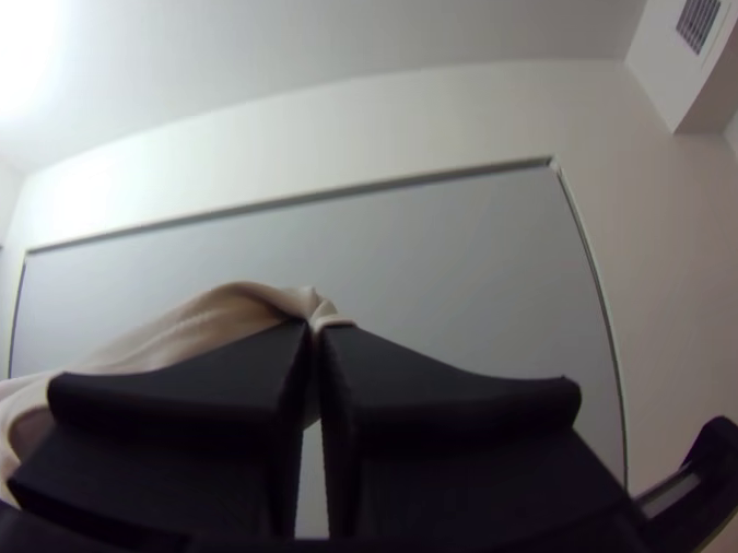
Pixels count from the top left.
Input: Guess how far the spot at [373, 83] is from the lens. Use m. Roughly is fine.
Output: 1.08 meters
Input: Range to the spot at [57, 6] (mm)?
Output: 569 millimeters
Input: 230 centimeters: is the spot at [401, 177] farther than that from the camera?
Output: no
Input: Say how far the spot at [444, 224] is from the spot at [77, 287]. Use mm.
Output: 1107 millimeters
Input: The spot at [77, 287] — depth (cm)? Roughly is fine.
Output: 92 centimeters
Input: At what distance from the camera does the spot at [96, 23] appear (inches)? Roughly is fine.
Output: 27 inches
